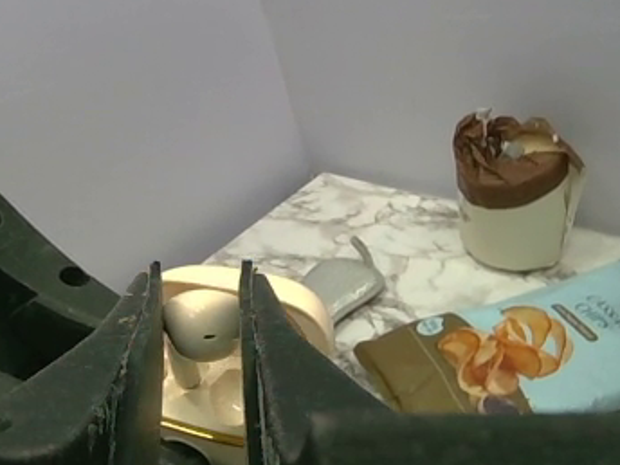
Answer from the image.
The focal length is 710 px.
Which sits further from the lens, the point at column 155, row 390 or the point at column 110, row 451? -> the point at column 155, row 390
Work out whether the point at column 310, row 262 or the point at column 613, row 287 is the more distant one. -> the point at column 310, row 262
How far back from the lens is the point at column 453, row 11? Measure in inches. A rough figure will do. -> 31 inches
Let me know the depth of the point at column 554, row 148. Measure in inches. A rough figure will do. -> 29 inches
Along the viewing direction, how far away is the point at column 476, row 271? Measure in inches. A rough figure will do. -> 31 inches
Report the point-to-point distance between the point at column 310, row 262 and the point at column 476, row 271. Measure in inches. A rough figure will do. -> 8 inches
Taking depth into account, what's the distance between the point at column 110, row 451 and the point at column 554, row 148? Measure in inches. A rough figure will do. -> 28 inches
